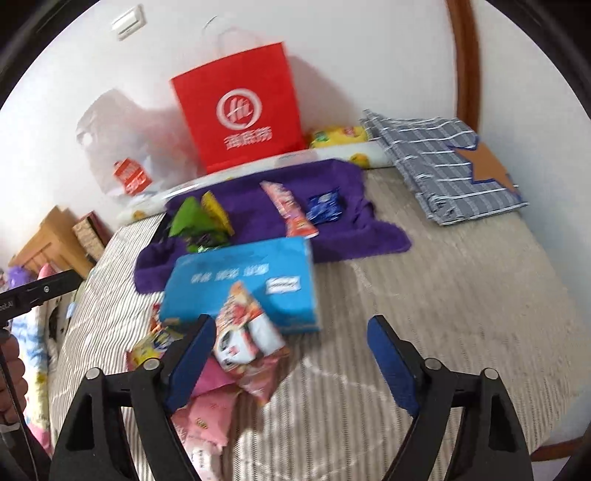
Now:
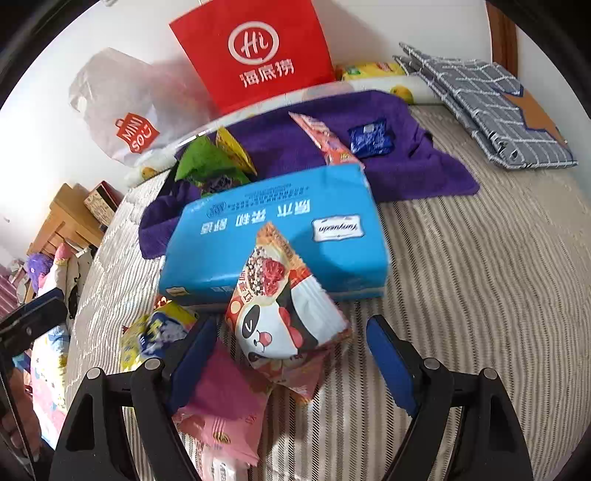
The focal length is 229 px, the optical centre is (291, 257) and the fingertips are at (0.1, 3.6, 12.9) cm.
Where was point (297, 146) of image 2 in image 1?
[266, 210]
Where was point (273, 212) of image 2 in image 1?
[242, 272]
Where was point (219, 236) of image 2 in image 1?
[204, 286]
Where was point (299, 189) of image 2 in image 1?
[260, 257]
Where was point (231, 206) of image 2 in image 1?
[213, 264]
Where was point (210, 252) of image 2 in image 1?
[198, 296]
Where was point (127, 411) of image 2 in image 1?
[126, 411]
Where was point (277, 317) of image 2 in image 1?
[242, 337]
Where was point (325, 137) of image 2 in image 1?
[287, 207]
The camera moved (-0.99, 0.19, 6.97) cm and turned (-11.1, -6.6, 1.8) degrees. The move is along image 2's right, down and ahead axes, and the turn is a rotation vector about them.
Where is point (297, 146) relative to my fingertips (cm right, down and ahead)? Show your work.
In image 1: (266, 210)
Lens distortion: too large to triangulate
Depth by eye ~ 27.4 cm
Right of the camera ~ 0.7 cm
Down from the camera ~ -14.5 cm
From the fingertips = (right, down, depth) - fingertips = (0.7, -14.5, 27.4) - (0.1, 3.6, 12.9) = (0.6, -18.1, 14.5) cm
Between the fingers? no
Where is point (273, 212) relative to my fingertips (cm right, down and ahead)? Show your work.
In image 1: (242, 272)
Lens distortion: too large to triangulate
Depth by eye ~ 13.9 cm
Right of the camera = (x - centre x) * depth / focal length = (273 - 291) * 13.9 / 229 = -1.1 cm
Down from the camera = (y - centre y) * depth / focal length = (212 - 257) * 13.9 / 229 = -2.7 cm
From the fingertips = (right, down, depth) - fingertips = (-1.1, -2.7, 13.9) - (0.1, 3.6, 12.9) = (-1.2, -6.3, 1.0) cm
Between the fingers? no
